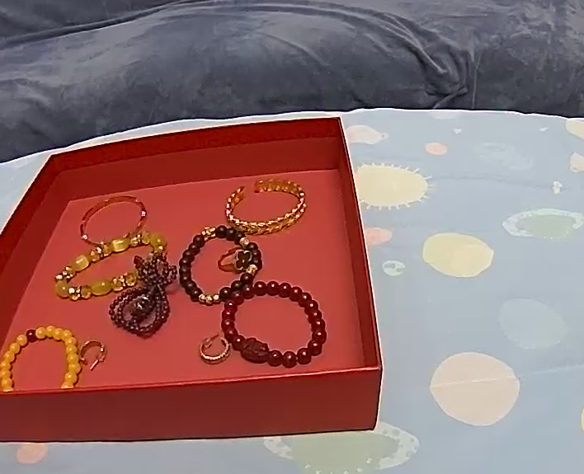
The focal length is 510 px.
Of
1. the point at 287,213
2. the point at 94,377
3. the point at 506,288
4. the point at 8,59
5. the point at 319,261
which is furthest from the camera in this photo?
the point at 8,59

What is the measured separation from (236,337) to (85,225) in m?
0.188

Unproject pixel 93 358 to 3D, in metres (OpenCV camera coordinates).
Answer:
(-0.120, 0.068, 0.284)

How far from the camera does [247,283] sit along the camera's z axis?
1.037 ft

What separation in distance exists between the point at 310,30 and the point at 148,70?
0.975 ft

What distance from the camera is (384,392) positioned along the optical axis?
0.817 feet

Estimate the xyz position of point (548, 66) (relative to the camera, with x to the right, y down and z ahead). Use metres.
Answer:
(0.478, -0.355, 0.862)

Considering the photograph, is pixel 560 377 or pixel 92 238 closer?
pixel 560 377

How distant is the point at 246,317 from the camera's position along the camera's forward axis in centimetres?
29.7

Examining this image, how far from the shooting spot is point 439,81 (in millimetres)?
882

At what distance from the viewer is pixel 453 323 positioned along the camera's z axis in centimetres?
28.1

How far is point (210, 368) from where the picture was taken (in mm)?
270

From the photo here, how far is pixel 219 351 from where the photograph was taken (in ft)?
0.914

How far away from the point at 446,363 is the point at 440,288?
0.058m

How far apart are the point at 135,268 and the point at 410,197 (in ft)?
0.677

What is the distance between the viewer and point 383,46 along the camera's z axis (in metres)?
0.876

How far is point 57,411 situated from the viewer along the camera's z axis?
21.9cm

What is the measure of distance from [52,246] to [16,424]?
178mm

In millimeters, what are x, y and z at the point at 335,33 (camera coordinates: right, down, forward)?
(74, -379, 887)

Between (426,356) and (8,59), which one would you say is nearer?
(426,356)

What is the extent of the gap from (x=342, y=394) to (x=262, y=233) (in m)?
0.167

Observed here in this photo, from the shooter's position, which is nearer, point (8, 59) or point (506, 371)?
point (506, 371)

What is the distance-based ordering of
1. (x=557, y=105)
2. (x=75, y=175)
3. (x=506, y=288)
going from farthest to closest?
1. (x=557, y=105)
2. (x=75, y=175)
3. (x=506, y=288)
